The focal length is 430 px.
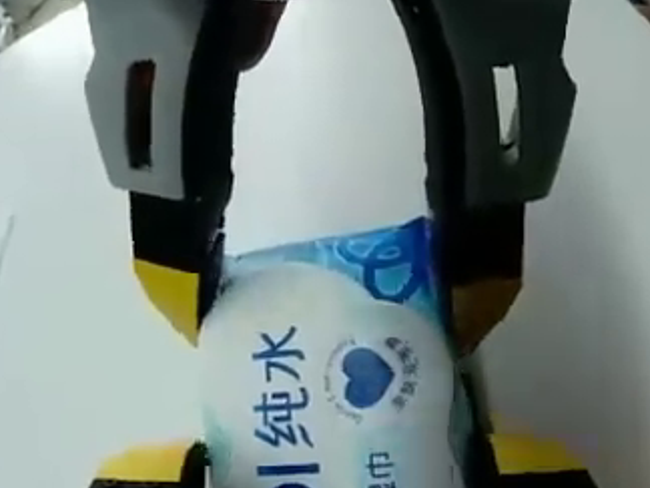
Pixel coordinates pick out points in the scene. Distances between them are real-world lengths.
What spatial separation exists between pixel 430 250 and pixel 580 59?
8.82 inches

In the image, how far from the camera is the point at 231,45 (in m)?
0.088

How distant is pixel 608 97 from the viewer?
0.219m

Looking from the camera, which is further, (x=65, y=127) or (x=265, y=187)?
(x=65, y=127)

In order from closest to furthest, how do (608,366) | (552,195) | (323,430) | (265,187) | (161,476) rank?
(161,476), (323,430), (608,366), (552,195), (265,187)

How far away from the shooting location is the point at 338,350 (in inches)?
4.48

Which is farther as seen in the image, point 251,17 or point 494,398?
point 494,398

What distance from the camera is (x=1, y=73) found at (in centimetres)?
48.1

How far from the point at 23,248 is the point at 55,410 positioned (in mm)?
137

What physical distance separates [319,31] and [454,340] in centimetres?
27.0

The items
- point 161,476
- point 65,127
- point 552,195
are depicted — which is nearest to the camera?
point 161,476

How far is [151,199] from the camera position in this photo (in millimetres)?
101

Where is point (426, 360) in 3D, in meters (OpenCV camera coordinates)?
(0.027, 0.031, 0.110)

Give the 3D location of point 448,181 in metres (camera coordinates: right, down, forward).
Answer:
(0.028, -0.014, 0.094)

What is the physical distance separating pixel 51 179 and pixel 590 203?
1.232 ft

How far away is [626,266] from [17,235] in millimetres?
402

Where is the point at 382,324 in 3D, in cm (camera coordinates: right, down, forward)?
(1.6, 2.2, 11.7)

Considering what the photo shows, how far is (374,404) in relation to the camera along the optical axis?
104 millimetres

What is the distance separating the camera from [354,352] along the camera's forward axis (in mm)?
113

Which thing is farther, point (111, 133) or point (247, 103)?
point (247, 103)

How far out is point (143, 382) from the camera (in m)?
0.193

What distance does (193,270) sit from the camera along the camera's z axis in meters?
0.113

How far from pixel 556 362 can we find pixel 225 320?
0.445 ft
